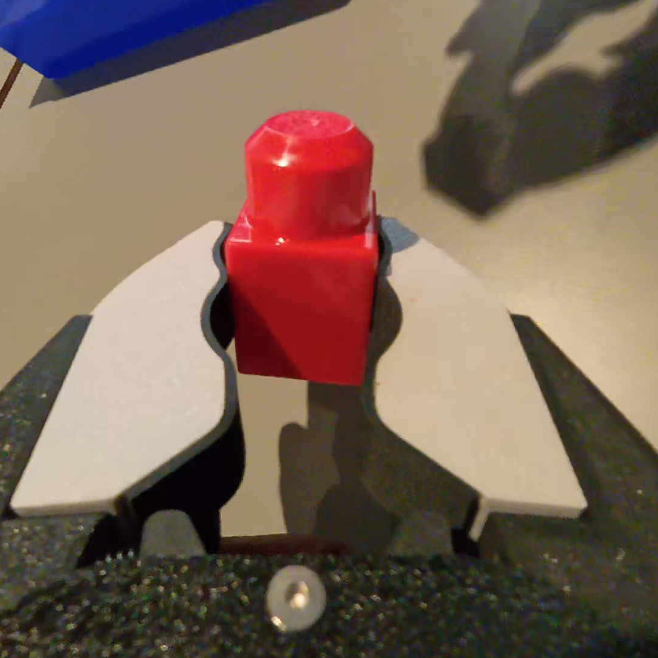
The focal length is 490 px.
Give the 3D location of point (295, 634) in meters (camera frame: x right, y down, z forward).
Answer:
(-0.004, 0.029, 0.052)

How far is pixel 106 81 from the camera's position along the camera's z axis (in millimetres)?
325

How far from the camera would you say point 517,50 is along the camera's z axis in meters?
0.184

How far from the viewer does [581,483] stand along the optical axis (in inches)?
2.81

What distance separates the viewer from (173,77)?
0.941 ft

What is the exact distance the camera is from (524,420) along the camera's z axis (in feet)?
0.258

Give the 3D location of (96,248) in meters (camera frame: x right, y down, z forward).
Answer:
(-0.133, -0.049, 0.266)

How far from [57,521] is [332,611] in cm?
3.5

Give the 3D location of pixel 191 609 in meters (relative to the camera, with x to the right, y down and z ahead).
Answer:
(-0.014, 0.027, 0.052)

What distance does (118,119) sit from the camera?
0.987ft

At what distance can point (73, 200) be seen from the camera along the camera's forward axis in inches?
11.56

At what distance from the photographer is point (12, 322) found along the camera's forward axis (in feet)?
0.913

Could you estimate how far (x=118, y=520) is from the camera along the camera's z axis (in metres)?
0.064
